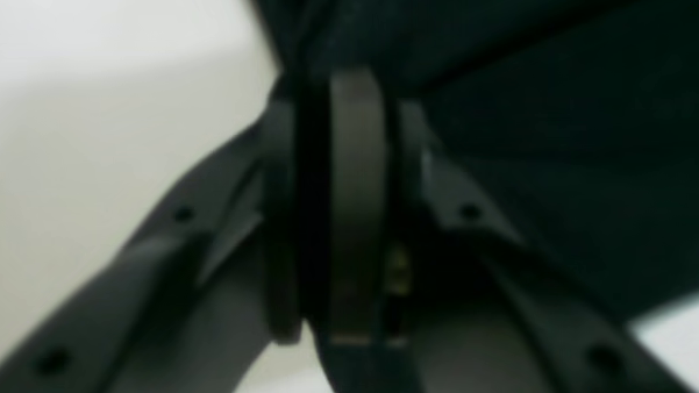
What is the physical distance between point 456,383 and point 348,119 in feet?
0.135

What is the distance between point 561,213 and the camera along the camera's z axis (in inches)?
6.93

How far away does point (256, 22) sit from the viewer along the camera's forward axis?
201mm

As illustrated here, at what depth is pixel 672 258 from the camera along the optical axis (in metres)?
0.176

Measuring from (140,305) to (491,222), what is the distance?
1.82 inches

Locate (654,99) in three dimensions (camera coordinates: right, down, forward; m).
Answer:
(0.083, -0.027, 0.173)

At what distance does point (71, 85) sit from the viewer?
0.209 meters

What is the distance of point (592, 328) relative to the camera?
0.226 ft

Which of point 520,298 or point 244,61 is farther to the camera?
point 244,61

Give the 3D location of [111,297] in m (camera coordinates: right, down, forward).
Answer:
(-0.027, 0.011, 0.072)

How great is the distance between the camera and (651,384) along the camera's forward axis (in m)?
0.062

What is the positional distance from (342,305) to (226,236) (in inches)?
0.97

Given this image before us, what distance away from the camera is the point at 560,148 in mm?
177

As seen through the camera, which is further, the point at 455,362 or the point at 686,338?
the point at 686,338

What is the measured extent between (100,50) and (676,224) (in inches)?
7.28

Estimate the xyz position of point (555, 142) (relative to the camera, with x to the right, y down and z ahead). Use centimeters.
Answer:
(5.7, -1.5, 17.6)

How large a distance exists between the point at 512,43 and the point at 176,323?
13.1 cm

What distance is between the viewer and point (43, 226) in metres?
0.210

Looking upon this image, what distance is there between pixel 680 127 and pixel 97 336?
0.532 feet

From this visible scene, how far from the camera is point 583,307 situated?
2.83 inches

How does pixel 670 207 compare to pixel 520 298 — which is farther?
pixel 670 207
